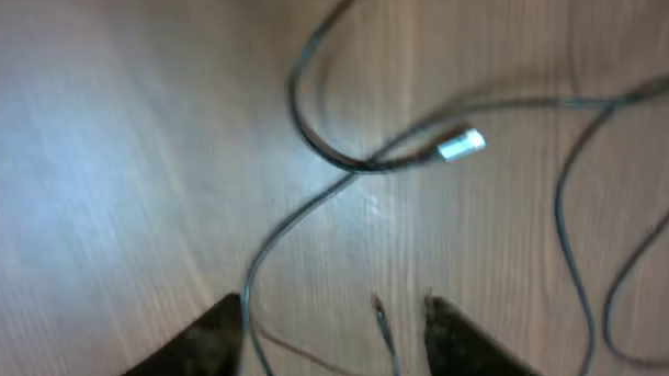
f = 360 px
How far is point 46,106 from me, looking through this camera?
[A] 0.223 metres [B] 0.449 metres [C] 0.316 metres [D] 0.157 metres
=> A
How far is point 631,113 from me, looking through this camera?
[A] 0.463 metres [B] 0.262 metres
=> B
How far is point 319,263 from me, looking through this camera?
[A] 0.279 metres [B] 0.508 metres
=> A
How far is point 186,38 from me, looking through this camera?
[A] 0.363 metres [B] 1.015 metres [C] 0.607 metres [D] 0.217 metres
=> D
How far is point 429,232 from me, looking through this camera?
[A] 0.406 metres [B] 0.279 metres
=> B
How far is point 37,191 from me, looking through this camera?
[A] 0.240 metres [B] 0.914 metres [C] 0.469 metres [D] 0.123 metres
=> A
Quick one: depth of point 594,64?
[A] 0.246 metres [B] 0.436 metres [C] 0.139 metres
=> A
What is the Euclidean distance between point 37,191 and point 46,106?
[A] 0.059 metres [B] 0.028 metres
=> A
